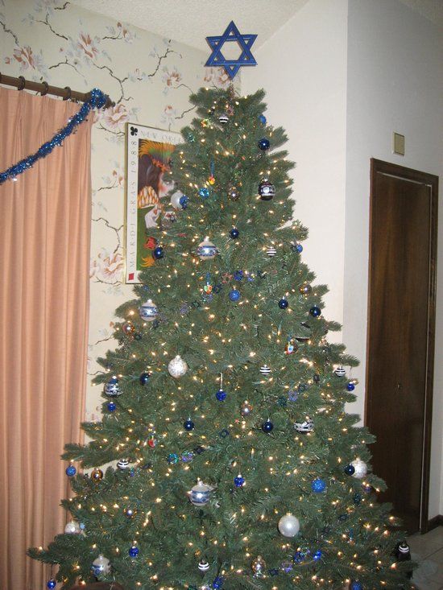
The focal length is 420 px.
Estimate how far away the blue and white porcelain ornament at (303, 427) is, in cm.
146.9
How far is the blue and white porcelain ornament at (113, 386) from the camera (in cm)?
164.7
